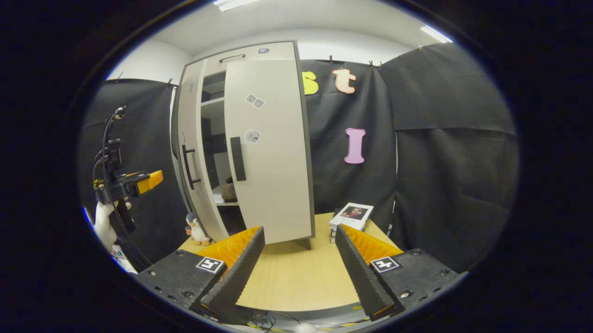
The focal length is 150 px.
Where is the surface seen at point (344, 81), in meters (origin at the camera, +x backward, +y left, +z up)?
(-0.955, -0.388, 0.822)

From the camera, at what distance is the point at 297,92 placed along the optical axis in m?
0.441

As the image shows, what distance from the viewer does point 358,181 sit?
109.0cm

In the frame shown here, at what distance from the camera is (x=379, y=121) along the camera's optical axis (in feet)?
3.216

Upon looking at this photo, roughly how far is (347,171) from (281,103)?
82.1 cm

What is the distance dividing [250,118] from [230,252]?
415mm

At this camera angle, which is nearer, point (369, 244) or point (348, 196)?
point (369, 244)

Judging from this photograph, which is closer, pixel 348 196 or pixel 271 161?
pixel 271 161

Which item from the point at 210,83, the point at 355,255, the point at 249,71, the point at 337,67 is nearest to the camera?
the point at 355,255

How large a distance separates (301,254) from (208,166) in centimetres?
68.9

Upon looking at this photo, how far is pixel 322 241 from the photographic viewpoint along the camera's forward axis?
2.143 feet

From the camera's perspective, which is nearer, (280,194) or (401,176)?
(280,194)

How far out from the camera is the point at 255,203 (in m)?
0.473

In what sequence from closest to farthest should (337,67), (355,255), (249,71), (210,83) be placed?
1. (355,255)
2. (249,71)
3. (210,83)
4. (337,67)

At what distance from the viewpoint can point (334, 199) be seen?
1123 millimetres

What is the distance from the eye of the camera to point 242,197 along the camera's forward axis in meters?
0.454

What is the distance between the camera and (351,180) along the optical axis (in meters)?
1.092

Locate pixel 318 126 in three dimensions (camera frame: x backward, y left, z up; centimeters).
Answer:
(-104.2, -15.3, 36.3)

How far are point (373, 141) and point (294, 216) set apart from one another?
0.898 meters

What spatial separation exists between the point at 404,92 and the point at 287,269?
4.693 feet

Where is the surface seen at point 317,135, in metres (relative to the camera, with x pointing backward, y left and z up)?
(-1.054, -0.145, 0.284)

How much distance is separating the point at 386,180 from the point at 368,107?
69.3 cm

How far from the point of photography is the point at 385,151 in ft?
3.345
